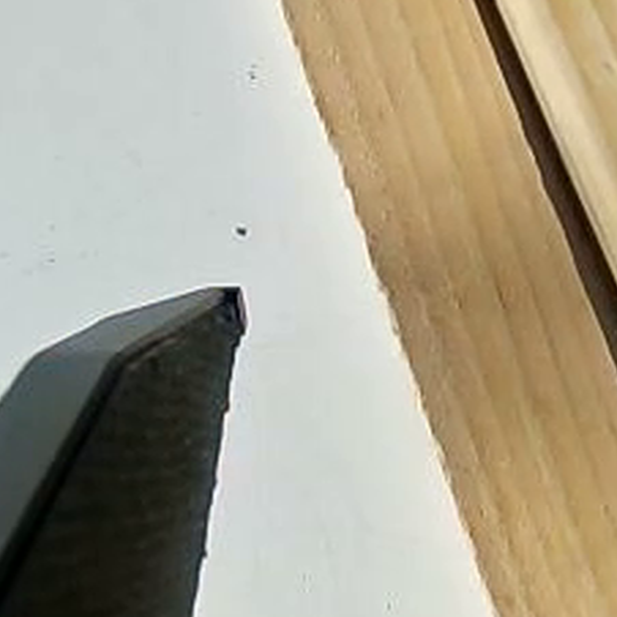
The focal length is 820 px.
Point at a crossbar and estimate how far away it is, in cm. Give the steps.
Pixel: (462, 367)
Opposite edges: (422, 393), (602, 330)
Size in the image = sqrt((602 - 422)**2 + (393 - 330)**2) = 191 px
Actual size ~ 2.5 cm
Depth = focal length * actual size / size in the image = 820 * 2.5 / 191 = 10.7 cm
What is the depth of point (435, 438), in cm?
10.7
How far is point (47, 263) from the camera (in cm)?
12.4
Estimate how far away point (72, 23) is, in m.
0.132
